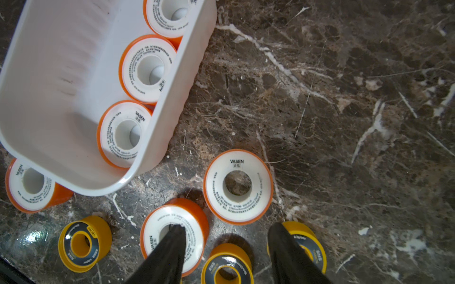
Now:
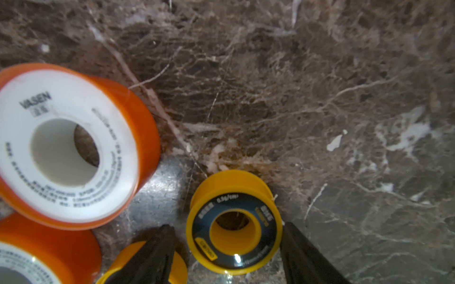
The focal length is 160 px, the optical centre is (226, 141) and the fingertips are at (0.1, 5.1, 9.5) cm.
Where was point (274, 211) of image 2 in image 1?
[323, 256]
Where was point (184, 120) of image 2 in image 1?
[283, 186]
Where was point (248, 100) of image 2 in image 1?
[319, 189]
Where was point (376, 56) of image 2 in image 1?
[394, 193]
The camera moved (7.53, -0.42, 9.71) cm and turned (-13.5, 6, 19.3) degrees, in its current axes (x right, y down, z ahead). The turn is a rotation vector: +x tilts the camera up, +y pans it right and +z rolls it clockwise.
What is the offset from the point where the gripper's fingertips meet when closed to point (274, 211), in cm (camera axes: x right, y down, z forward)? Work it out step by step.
Same point in image 1: (323, 256)
Lens distortion: small
With the camera's turn undone = (323, 256) rotated by (13.5, -6, -19.3) degrees = (315, 174)
Shift in x = 315 − 274 = 41 px
Pixels from centre = 315 − 226 = 89 px
Depth = (focal length × move right − pixels from centre × move ahead) / shift = (160 × 7.53 − 89 × 9.71) / 41 = (1204.8 − 864.19) / 41 = 340.61 / 41 = 8.3 cm
Right of the camera ≈ 2.4 cm
Down from the camera ≈ 3.4 cm
From the fingertips = (right, down, depth) − fingertips = (2.4, 3.4, 8.3) − (0.1, 5.1, 9.5) = (2.3, -1.7, -1.2) cm
Would closing now pinch that exact spot? no
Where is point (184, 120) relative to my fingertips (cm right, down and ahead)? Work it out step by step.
Same point in image 1: (283, 186)
Lens distortion: small
With the camera's turn undone = (283, 186) rotated by (13.5, -6, -19.3) degrees = (269, 130)
Shift in x = 269 − 184 = 85 px
Pixels from centre = 269 − 226 = 43 px
Depth = (focal length × move right − pixels from centre × move ahead) / shift = (160 × 7.53 − 43 × 9.71) / 85 = (1204.8 − 417.53) / 85 = 787.27 / 85 = 9.3 cm
Right of the camera = (x − centre x) × depth / focal length = (184 − 226) × 9.3 / 160 = -2.4 cm
Down from the camera = (y − centre y) × depth / focal length = (120 − 141) × 9.3 / 160 = -1.2 cm
From the fingertips = (right, down, depth) − fingertips = (-2.4, -1.2, 9.3) − (0.1, 5.1, 9.5) = (-2.5, -6.3, -0.2) cm
Would closing now pinch that exact spot? no
